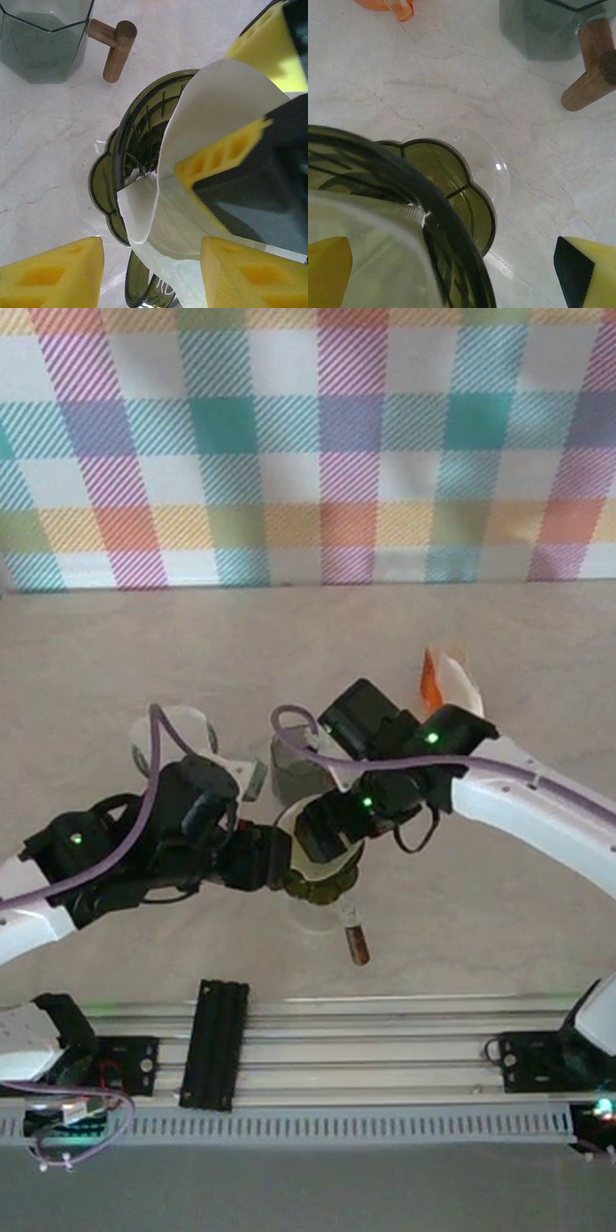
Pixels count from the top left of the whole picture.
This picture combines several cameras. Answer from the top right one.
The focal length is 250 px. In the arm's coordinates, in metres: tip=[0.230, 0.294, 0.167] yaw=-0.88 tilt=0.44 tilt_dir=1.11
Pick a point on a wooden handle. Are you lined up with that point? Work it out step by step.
Wooden handle: pixel (597, 73)
Spot straight below the gripper: (466, 220)
Offset right in the picture: about 0.069 m
Offset up in the picture: about 0.075 m
Picture right, in the arm's axes = (cos(yaw), sin(yaw)) = (cos(-0.88), sin(-0.88)) = (0.637, -0.771)
Picture up, in the arm's axes = (-sin(yaw), cos(yaw)) = (0.771, 0.637)
Move = offset right * picture right + offset up * picture up = 0.069 * (0.637, -0.771) + 0.075 * (0.771, 0.637) = (0.102, -0.005) m
New position = tip + move = (0.230, 0.294) + (0.102, -0.005) = (0.332, 0.289) m
Distance to move = sqrt(0.102^2 + (-0.005)^2) = 0.102 m
Lined up (within 0.02 m)? 0.102 >= 0.02, so no
